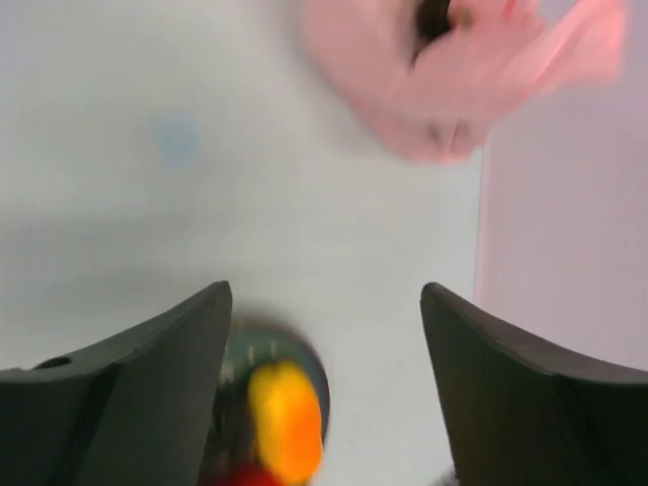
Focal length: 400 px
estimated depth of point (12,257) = 0.232 m.
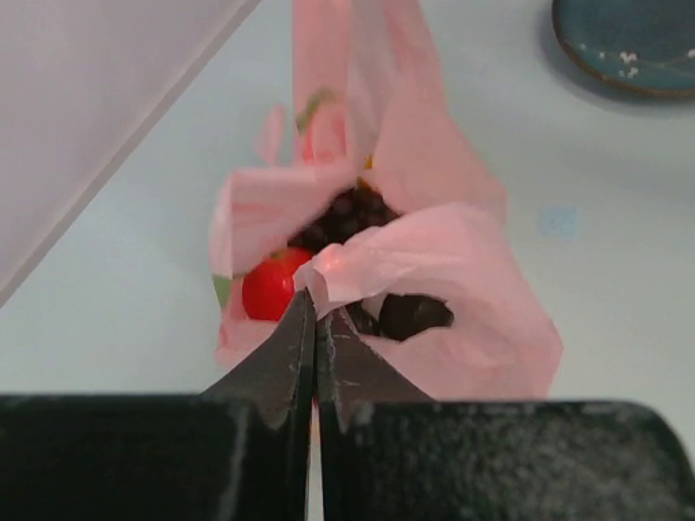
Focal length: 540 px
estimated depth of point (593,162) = 0.521 m.
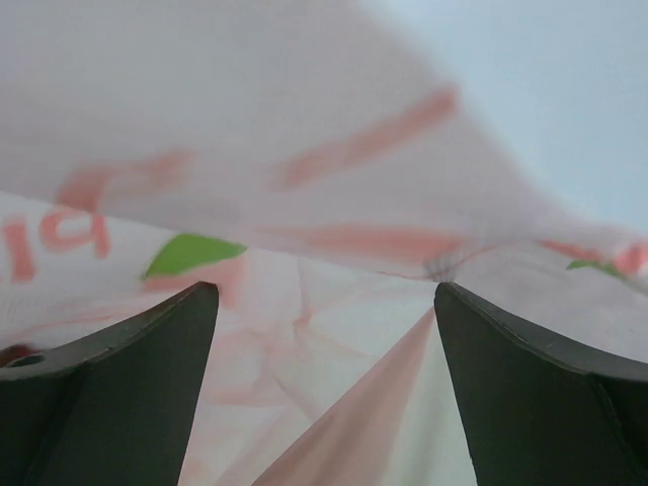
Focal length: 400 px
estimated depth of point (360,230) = 0.380 m.
